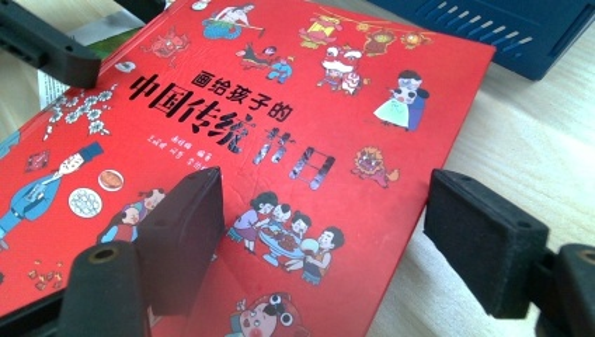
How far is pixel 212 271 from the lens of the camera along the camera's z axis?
0.284 feet

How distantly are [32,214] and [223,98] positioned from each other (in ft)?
0.255

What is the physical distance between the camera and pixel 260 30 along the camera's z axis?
0.507 ft

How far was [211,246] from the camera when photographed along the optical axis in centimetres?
8.1

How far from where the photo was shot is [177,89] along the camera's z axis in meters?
0.135

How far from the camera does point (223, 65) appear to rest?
0.463 feet

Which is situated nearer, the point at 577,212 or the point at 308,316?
the point at 308,316

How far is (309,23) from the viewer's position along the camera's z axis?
152 mm

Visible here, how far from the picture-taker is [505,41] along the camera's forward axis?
14.9 cm

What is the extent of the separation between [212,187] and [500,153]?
0.128m

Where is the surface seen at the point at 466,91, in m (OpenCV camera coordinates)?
(0.062, -0.028, 0.111)

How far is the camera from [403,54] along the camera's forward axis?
5.04 inches

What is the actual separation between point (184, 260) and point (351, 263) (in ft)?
0.146

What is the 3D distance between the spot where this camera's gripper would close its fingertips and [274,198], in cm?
2.3

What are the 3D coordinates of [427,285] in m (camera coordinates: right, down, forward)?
(0.050, 0.044, 0.114)

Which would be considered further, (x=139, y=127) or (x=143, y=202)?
(x=139, y=127)

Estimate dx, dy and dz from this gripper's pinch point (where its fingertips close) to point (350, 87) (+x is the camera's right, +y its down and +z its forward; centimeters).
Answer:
(1.2, -4.0, 0.8)

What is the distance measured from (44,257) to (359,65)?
0.131 meters

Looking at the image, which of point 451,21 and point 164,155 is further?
point 451,21

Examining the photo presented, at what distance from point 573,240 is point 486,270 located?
81 millimetres

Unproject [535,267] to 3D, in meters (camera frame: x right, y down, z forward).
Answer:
(0.048, 0.020, 0.061)

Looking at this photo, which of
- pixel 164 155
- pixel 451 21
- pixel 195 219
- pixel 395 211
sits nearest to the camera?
pixel 195 219

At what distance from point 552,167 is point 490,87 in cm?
4.9

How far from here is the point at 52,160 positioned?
11.6cm

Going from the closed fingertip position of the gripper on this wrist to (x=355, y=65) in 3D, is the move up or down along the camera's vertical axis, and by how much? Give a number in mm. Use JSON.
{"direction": "up", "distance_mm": 52}

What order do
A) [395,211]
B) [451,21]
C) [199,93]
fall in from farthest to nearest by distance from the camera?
[451,21] → [199,93] → [395,211]

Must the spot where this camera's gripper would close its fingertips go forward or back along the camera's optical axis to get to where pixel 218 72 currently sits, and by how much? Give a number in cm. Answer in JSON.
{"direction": "forward", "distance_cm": 2.6}
